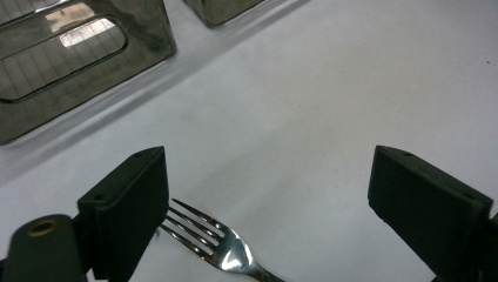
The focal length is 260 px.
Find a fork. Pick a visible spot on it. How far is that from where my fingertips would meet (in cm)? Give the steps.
Where the fingertips would meet: at (270, 158), depth: about 11.4 cm
Fork: at (230, 257), depth: about 15.9 cm
Forward = object depth - fingertip depth = 15.9 - 11.4 = 4.5 cm
Right of the fingertips: about -2.1 cm
Down from the fingertips: about 6.5 cm
Total distance = sqrt(forward^2 + right^2 + down^2) = sqrt(4.5^2 + (-2.1)^2 + 6.5^2) = 8.2 cm
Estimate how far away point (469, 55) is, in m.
0.222
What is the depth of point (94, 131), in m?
0.187
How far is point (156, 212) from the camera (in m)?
0.088
